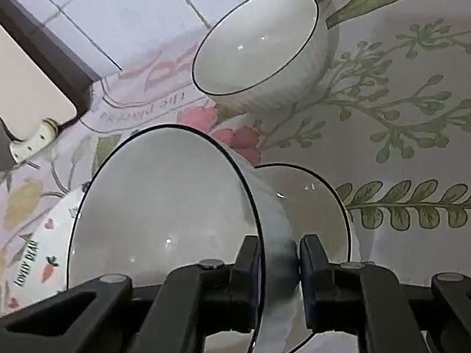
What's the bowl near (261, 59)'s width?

11.4 cm

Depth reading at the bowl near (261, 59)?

39.7 cm

